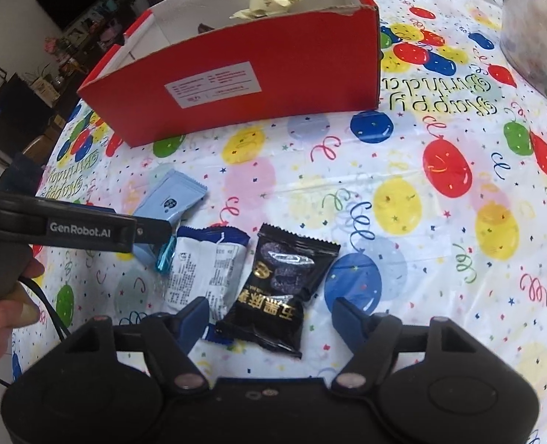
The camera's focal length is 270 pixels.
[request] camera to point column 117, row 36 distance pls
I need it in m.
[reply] Somewhere near 2.550 meters.
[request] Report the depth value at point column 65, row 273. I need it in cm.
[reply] It's roughly 25.0 centimeters from the lens.
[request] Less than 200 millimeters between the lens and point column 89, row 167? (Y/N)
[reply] N
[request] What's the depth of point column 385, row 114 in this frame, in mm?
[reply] That's 220 millimeters.
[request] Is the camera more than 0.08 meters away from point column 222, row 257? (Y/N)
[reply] Y
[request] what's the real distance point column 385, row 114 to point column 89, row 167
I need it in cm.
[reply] About 36.9 centimeters.
